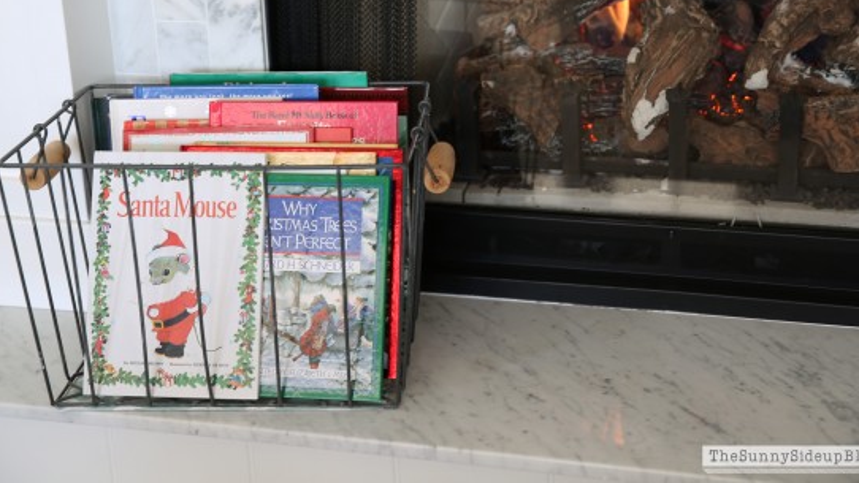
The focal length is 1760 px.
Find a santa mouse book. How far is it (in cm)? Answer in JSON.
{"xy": [175, 276], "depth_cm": 200.9}
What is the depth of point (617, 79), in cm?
223.7
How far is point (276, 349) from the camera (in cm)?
199.2
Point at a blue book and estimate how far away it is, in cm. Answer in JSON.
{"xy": [229, 91], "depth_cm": 209.3}
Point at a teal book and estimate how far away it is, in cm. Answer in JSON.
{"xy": [314, 290], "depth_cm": 200.6}
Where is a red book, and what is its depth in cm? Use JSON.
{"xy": [313, 116], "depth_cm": 205.5}
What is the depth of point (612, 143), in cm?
225.5
